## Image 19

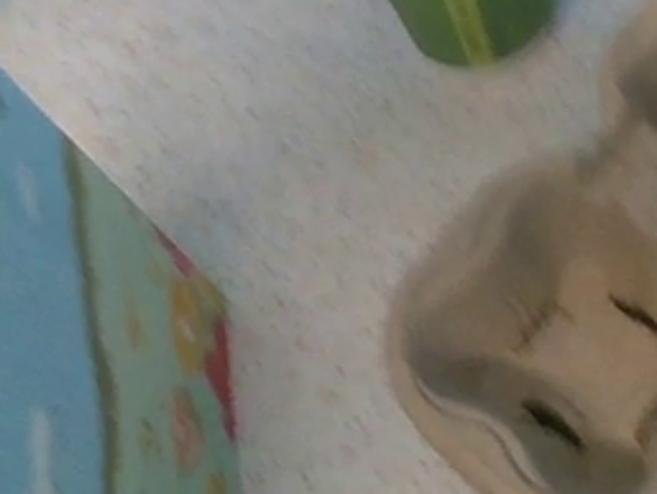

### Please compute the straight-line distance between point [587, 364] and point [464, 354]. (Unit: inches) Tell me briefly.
My estimate is 1.6 inches.

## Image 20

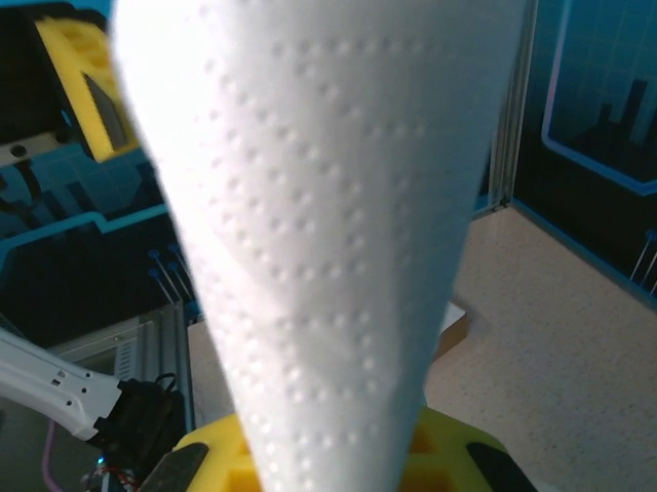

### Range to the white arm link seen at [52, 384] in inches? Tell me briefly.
It's about 17.4 inches away.

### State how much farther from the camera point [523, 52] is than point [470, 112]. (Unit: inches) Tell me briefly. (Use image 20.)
It's 26.1 inches farther away.

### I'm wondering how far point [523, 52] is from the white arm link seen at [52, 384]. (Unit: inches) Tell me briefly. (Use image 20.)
They're about 34.3 inches apart.

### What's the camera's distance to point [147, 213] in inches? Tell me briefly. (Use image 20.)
I'd estimate 26.8 inches.

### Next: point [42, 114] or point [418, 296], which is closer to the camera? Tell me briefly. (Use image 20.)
Point [418, 296] is closest.

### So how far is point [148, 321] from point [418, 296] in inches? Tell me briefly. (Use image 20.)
Roughly 32.5 inches in a straight line.

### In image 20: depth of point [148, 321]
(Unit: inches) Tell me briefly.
Somewhere near 30.7 inches.

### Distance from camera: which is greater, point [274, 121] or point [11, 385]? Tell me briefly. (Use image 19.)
That would be point [274, 121].

